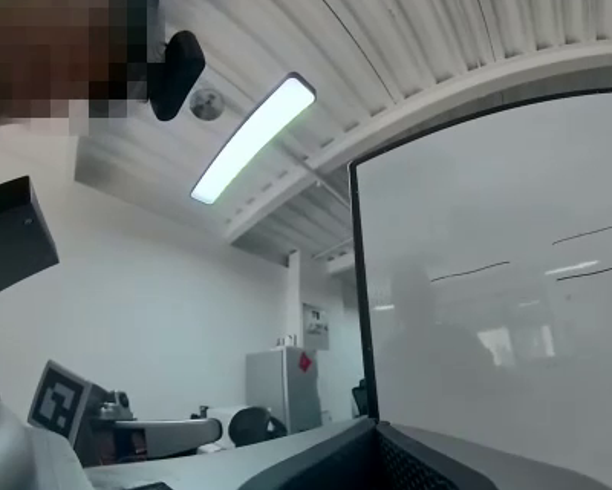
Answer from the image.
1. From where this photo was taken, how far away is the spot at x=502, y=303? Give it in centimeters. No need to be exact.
Maybe 25 cm.
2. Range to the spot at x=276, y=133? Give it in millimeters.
Looks like 1516 mm.
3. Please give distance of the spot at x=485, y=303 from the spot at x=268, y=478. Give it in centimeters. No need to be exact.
My estimate is 36 cm.
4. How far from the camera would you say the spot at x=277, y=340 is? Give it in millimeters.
Roughly 2979 mm.
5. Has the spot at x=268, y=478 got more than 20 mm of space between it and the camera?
Yes.
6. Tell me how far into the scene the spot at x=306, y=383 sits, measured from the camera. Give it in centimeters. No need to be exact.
220 cm, roughly.
